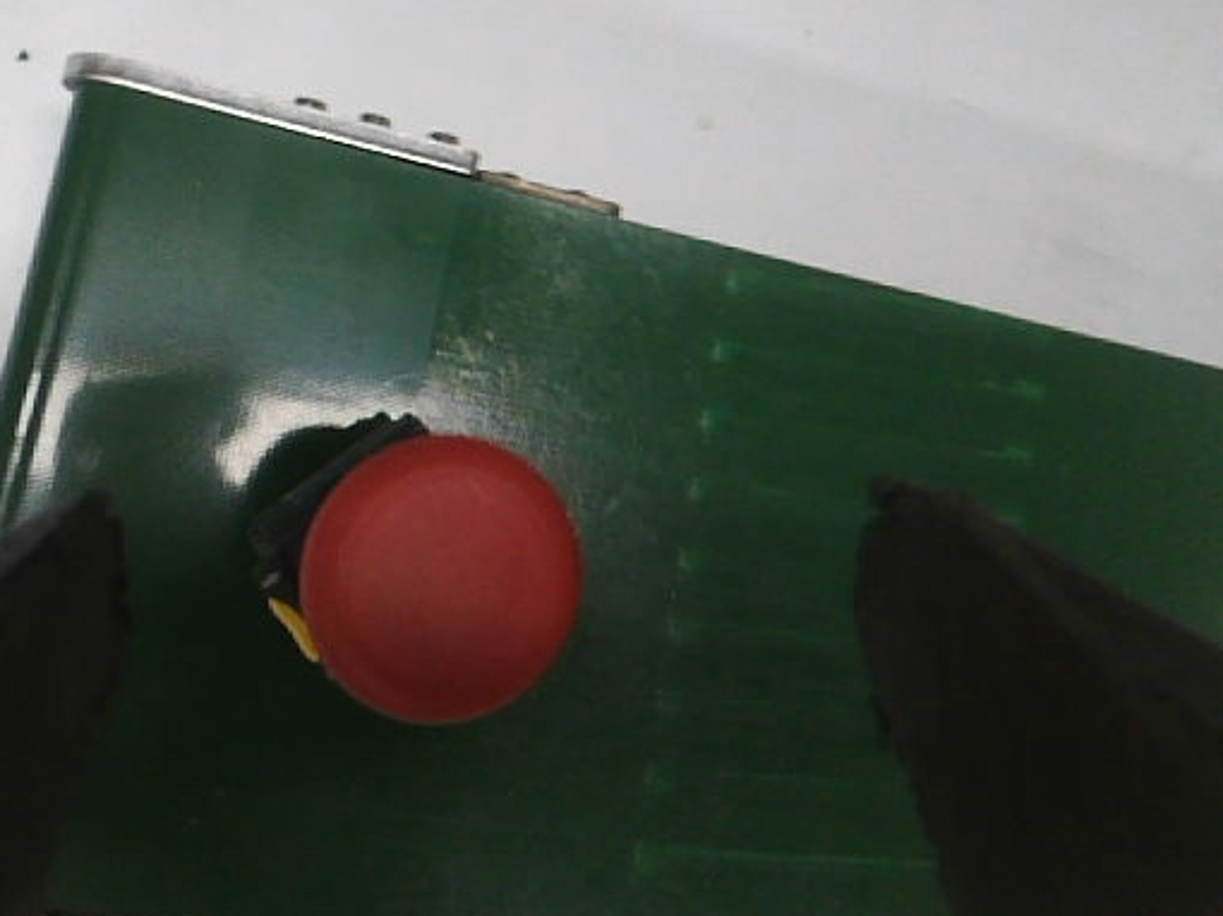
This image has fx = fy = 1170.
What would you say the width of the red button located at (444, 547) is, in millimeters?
Approximately 40 millimeters.
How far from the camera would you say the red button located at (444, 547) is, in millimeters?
Roughly 163 millimeters from the viewpoint.
